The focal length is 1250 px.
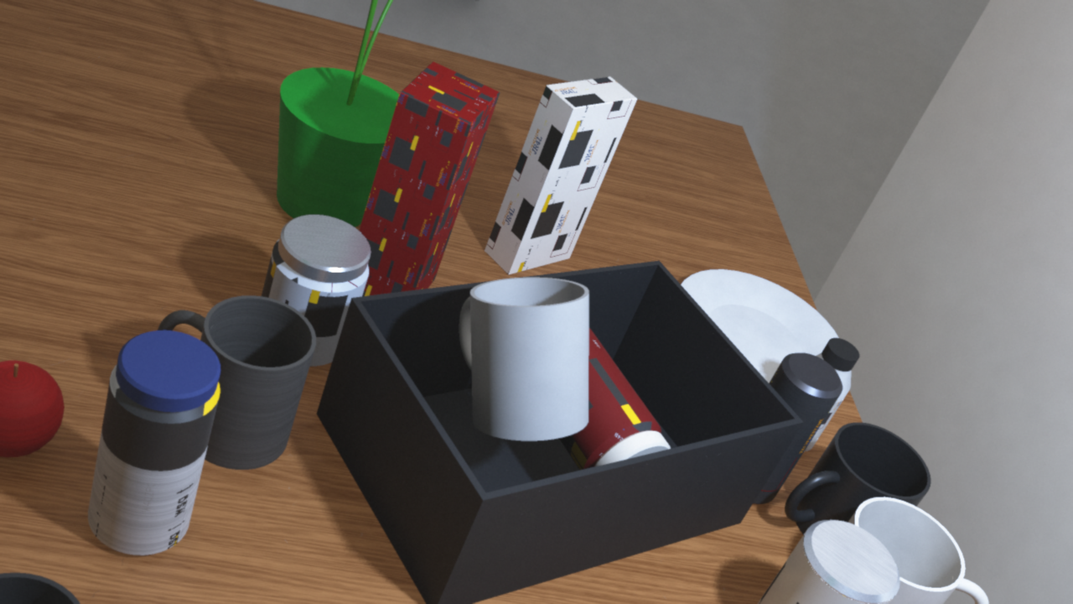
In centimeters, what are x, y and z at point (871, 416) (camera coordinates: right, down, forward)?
(43.8, 15.0, 163.9)

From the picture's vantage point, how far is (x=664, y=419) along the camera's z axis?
109.7 centimetres

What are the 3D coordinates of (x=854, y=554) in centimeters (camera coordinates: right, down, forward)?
(22.5, 17.9, 88.7)

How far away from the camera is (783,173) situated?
9.706ft

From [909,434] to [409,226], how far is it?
2.574 feet

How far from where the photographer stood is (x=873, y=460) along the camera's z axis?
108.3cm

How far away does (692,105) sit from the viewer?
3.088 metres

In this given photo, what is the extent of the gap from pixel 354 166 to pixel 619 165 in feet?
1.392

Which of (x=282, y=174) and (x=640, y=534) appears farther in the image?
(x=282, y=174)

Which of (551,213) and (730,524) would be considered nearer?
(730,524)

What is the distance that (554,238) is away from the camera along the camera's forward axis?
4.004 feet

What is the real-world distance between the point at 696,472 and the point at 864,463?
0.748 ft

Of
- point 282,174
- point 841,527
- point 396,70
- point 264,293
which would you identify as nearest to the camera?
point 841,527

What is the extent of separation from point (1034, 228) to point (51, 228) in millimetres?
1020

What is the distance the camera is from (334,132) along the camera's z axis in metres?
1.092

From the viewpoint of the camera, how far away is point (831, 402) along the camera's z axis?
3.265ft

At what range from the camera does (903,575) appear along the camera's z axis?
3.320 ft
